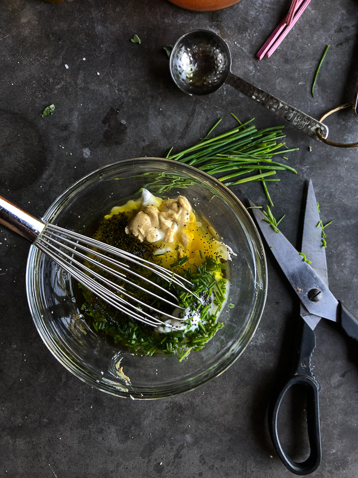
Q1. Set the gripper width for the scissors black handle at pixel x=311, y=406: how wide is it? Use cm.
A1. 3.5 cm

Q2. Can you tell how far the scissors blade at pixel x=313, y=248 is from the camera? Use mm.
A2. 389 mm

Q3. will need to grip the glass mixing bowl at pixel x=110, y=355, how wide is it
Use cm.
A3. 16.3 cm

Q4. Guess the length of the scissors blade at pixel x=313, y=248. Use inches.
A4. 4.3 in

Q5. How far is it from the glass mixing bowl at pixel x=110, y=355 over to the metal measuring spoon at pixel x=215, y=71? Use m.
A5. 0.215 m

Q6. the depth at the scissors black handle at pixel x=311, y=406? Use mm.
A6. 382 mm

